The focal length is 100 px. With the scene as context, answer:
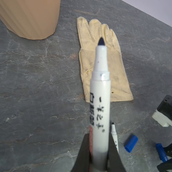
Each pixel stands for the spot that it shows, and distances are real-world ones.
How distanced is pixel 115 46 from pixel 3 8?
256 mm

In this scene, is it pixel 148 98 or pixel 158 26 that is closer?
pixel 148 98

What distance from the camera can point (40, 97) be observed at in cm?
19.5

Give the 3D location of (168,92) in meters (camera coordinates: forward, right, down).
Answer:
(0.303, 0.282, 0.021)

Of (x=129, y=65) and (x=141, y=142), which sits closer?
(x=141, y=142)

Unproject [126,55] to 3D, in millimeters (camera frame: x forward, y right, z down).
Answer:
(307, 134, -96)

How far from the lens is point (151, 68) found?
321 mm

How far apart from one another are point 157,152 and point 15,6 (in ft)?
1.261

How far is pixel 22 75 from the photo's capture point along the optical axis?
201 mm

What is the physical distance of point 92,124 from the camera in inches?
2.35

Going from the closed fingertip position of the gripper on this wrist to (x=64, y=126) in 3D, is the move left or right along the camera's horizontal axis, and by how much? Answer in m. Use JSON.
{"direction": "left", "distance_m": 0.049}

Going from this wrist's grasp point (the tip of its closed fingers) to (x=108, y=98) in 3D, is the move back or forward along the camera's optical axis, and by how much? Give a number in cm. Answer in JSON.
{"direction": "back", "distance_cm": 3.8}

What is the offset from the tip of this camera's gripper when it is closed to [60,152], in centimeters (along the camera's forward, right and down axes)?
(7.9, -5.2, 5.6)

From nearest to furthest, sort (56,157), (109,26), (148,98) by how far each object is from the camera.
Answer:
(56,157) → (148,98) → (109,26)

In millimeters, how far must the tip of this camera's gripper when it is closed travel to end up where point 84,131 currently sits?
106

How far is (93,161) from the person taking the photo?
0.207 ft

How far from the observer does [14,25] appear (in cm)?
19.2

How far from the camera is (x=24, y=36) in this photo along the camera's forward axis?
8.61 inches

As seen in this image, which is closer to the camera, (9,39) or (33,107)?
(33,107)

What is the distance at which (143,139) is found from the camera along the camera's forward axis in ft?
0.723

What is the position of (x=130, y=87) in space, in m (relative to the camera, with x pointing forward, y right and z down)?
(0.264, 0.127, 0.005)

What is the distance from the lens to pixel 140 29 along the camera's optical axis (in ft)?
1.283

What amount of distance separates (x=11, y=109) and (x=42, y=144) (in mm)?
77

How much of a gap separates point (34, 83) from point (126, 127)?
0.218 metres

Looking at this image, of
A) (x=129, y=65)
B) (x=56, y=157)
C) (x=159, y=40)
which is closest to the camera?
(x=56, y=157)

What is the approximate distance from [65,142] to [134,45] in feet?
1.174

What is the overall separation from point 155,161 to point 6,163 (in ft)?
0.939
